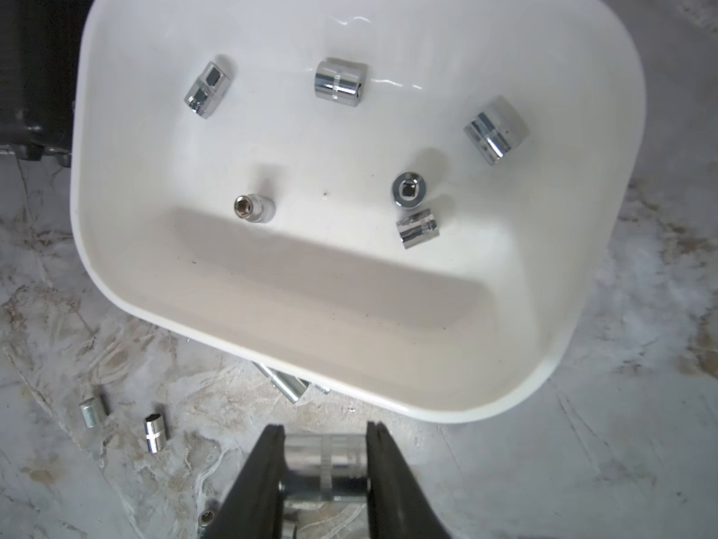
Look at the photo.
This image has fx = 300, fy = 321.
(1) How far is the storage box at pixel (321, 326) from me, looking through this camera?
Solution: 18 cm.
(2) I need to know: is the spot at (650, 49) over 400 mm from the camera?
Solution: No.
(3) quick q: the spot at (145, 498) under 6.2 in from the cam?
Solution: No.
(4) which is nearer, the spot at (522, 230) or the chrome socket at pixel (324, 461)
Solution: The chrome socket at pixel (324, 461).
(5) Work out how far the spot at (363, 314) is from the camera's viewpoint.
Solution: 20 cm.
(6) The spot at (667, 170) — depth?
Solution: 17 cm.
